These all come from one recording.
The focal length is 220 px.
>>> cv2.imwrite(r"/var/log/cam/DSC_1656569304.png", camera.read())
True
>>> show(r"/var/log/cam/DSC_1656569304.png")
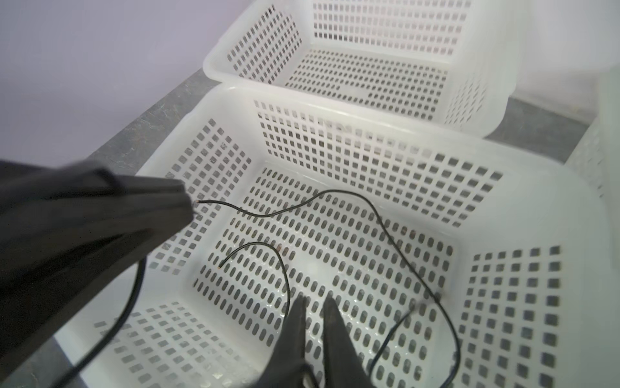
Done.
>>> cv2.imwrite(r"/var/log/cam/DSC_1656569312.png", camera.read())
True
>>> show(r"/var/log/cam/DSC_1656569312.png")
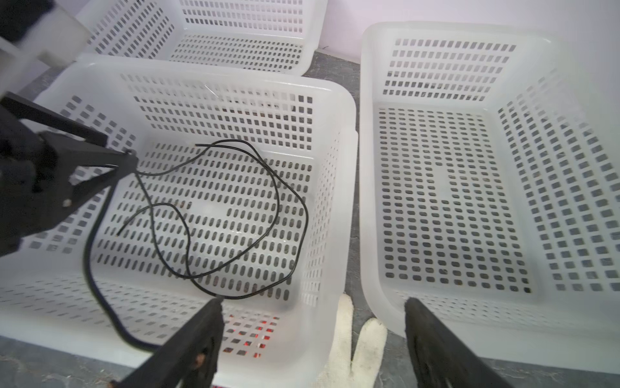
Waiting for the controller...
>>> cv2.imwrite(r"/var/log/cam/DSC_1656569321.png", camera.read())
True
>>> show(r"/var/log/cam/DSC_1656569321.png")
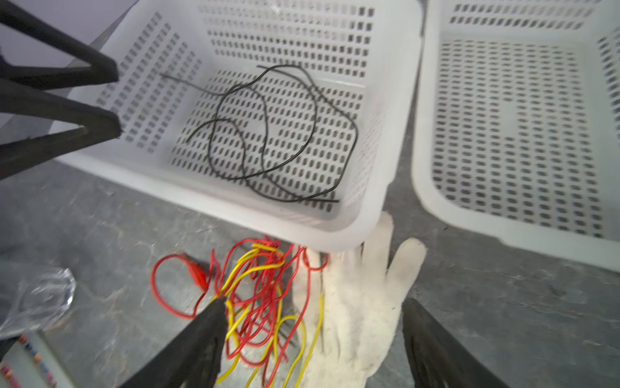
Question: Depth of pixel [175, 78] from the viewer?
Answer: I'd say 326 millimeters.

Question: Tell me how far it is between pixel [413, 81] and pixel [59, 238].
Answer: About 486 millimeters.

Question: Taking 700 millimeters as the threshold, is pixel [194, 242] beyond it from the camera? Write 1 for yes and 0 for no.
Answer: 0

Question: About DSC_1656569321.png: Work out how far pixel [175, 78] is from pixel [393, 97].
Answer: They're about 318 millimeters apart.

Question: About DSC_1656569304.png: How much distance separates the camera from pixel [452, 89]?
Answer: 314 millimeters or so.

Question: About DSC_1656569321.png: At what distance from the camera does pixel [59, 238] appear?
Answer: Roughly 307 millimeters from the viewpoint.

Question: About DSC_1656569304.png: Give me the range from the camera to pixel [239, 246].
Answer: Its depth is about 274 millimeters.

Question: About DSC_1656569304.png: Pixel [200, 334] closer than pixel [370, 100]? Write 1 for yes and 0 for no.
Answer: 1

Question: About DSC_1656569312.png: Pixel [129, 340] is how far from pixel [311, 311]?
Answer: Approximately 128 millimeters.

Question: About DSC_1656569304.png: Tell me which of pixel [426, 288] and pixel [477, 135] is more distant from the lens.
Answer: That would be pixel [426, 288].

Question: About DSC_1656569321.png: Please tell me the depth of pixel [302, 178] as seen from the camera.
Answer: I'd estimate 283 millimeters.

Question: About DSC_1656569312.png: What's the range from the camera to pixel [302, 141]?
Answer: Roughly 307 millimeters.

